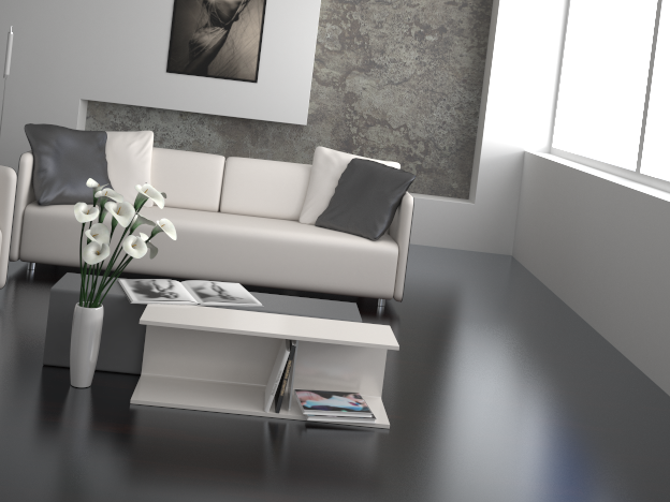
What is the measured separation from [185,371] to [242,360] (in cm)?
23

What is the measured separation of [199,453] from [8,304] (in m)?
1.88

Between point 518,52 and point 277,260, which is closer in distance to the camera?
point 277,260

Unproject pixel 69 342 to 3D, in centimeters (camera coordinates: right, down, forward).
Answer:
(-107, 36, 387)

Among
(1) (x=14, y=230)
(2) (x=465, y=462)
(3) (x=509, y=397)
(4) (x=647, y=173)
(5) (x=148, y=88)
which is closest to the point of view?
(2) (x=465, y=462)

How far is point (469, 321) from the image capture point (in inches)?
217

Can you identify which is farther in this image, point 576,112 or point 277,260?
point 576,112

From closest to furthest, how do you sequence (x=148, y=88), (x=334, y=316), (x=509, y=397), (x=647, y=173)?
(x=334, y=316)
(x=509, y=397)
(x=647, y=173)
(x=148, y=88)

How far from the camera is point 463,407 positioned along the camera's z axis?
404 centimetres

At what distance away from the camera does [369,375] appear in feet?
12.9

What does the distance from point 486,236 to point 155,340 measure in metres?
4.50

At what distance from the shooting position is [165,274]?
5.38 meters

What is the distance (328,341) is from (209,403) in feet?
1.65

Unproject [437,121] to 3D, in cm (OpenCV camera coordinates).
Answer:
(87, -109, 796)

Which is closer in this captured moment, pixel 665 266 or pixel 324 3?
pixel 665 266

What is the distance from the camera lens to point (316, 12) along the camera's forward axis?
7.49 m

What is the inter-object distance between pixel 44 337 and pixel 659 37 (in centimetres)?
383

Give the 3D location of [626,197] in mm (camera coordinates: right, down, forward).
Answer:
(1617, -298, 5293)

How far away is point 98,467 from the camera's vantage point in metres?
3.05

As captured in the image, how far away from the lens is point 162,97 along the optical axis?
7580 millimetres

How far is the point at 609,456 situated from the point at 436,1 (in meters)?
4.97

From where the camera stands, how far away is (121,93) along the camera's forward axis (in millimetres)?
7567

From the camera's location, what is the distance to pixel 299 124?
26.0ft
